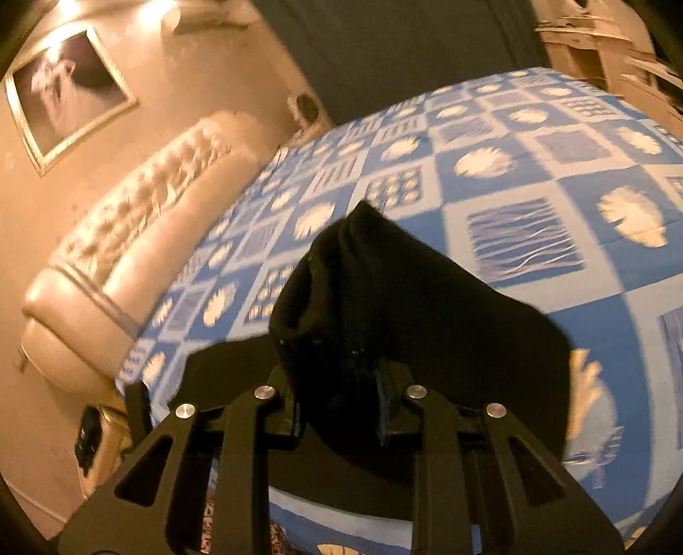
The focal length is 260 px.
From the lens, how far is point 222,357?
1.456 feet

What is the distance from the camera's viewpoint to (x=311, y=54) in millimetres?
2087

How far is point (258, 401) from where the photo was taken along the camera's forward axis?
2.93 inches

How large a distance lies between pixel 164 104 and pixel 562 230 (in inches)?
88.84

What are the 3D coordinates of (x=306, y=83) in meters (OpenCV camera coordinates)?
(-0.407, -2.216, 2.365)

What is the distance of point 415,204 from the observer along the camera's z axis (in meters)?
0.472

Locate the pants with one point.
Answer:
(384, 299)

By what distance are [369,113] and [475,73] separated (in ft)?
4.159

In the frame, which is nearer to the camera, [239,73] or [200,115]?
[200,115]

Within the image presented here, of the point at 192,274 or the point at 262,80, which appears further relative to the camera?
the point at 262,80

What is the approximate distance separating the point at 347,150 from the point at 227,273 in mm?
664

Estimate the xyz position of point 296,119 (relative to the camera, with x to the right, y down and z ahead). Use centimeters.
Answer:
(-46.2, -160.3, 228.0)

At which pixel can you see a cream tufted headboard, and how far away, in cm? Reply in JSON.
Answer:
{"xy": [141, 222], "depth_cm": 96.1}

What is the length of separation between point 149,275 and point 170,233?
0.233m

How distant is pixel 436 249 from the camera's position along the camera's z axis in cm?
36.6

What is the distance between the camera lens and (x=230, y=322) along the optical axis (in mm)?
546

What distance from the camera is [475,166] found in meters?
0.455

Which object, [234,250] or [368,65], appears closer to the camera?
[234,250]

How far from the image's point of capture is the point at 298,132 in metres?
2.190
